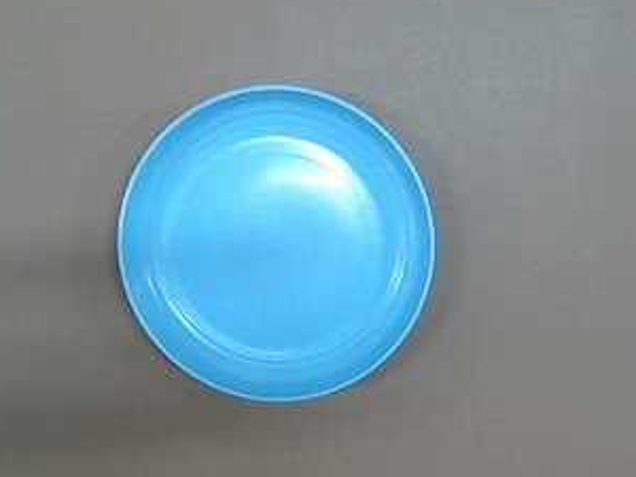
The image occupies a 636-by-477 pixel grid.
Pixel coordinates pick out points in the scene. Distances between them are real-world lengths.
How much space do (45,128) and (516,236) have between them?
1.009 ft

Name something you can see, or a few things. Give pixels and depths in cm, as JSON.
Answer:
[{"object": "blue plate", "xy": [276, 246], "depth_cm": 53.6}]

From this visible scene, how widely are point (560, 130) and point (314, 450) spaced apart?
26.7 cm

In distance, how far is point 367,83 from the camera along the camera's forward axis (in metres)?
0.531

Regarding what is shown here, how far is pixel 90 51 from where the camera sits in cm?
53.0

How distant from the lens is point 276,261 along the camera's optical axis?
53.7 cm

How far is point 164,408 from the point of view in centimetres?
55.0

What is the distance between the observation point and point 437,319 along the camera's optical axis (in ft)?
1.783

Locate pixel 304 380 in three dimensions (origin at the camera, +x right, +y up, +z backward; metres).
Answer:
(-0.009, -0.093, -0.532)

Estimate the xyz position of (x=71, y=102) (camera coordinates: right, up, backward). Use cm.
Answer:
(-15.3, 8.3, -53.3)

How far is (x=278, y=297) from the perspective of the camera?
0.539 m

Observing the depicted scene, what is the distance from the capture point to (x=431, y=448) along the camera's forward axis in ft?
1.810

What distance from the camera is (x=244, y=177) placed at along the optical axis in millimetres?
532

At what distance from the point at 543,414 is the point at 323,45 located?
11.17 inches

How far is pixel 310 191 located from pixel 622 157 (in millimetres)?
203
